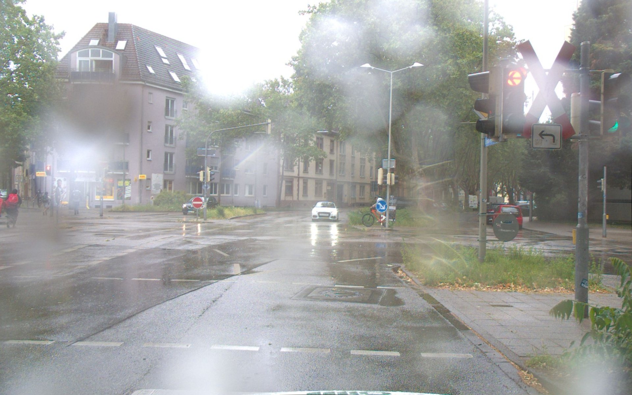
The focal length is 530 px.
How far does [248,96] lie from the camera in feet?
179

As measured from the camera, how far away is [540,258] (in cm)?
1137

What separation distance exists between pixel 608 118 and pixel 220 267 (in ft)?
82.4

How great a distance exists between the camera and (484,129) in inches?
288

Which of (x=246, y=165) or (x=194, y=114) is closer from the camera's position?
(x=194, y=114)

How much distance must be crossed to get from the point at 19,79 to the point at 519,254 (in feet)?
134

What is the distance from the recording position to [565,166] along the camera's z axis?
134 ft

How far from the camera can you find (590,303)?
7890 mm

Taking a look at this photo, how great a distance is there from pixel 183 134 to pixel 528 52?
157 ft

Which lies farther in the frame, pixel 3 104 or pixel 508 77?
pixel 3 104

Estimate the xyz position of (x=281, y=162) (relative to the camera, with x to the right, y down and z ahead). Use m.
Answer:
(-5.51, -4.23, 73.35)

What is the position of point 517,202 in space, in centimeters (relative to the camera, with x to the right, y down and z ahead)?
(263, 10, 711)

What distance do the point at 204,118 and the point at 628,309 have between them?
48.2 meters

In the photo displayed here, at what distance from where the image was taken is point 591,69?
6948 millimetres

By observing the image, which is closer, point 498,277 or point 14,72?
point 498,277

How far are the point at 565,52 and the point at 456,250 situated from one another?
17.7ft

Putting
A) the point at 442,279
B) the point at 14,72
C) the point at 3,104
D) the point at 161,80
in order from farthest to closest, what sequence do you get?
the point at 161,80
the point at 14,72
the point at 3,104
the point at 442,279

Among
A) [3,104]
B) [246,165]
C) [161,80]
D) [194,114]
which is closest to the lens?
[3,104]

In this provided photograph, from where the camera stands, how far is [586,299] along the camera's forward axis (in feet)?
27.4

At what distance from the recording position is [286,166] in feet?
223

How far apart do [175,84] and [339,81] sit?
2836cm

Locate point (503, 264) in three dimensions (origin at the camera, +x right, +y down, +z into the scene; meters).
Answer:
(3.74, 1.38, 10.89)

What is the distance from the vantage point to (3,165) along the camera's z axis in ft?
192
